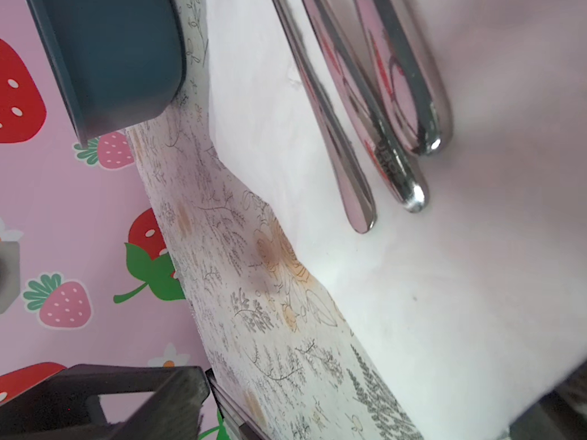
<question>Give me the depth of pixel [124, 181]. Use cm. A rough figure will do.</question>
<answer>About 72 cm.</answer>
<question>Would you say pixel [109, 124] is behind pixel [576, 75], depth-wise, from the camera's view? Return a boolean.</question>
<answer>True</answer>
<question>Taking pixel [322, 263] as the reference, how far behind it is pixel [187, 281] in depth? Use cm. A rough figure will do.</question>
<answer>About 41 cm.</answer>
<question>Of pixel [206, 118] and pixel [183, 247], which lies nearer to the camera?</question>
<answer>Pixel [206, 118].</answer>
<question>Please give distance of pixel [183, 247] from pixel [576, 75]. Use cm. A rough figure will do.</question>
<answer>About 49 cm.</answer>
